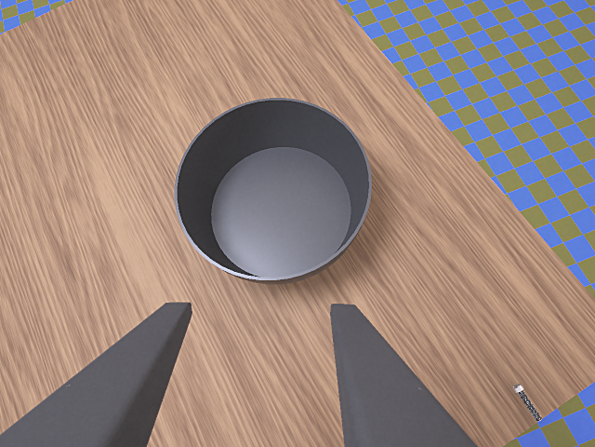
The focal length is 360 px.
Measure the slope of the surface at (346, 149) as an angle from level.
84 degrees
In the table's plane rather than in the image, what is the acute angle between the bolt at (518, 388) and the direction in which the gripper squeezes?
62 degrees
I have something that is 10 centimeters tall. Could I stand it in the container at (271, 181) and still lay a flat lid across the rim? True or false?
false
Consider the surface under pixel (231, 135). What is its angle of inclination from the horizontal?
83 degrees
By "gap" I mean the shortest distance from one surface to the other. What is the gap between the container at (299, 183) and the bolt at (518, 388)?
13 centimeters
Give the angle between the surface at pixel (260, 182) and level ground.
0 degrees
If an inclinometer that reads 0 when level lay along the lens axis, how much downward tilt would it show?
71 degrees
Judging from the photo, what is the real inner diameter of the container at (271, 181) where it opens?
12 centimeters
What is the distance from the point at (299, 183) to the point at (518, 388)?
20 centimeters
